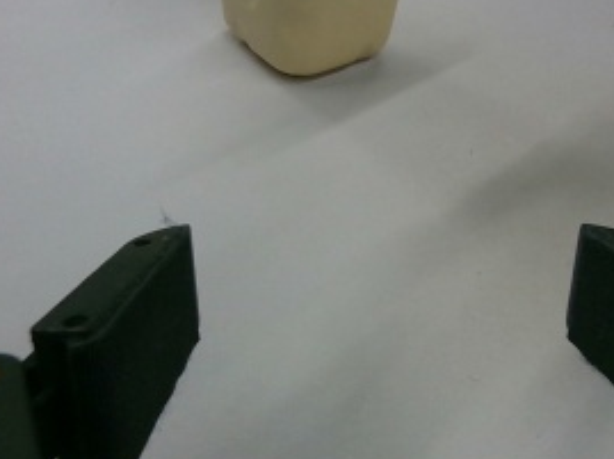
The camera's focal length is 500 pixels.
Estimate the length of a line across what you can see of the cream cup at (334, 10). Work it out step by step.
True span ≈ 9.8 cm
Edges: (224, 10), (396, 10)
Span in the image = 396 − 224 = 172 px
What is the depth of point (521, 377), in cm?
17.7
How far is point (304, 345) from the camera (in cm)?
17.5
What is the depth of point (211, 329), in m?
0.174
